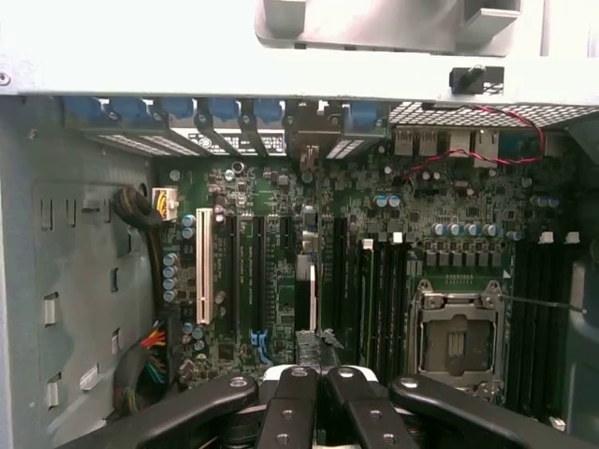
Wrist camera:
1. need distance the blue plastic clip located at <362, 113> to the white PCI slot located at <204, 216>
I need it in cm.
15.0 centimetres
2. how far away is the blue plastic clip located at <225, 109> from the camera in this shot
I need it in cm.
15.8 centimetres
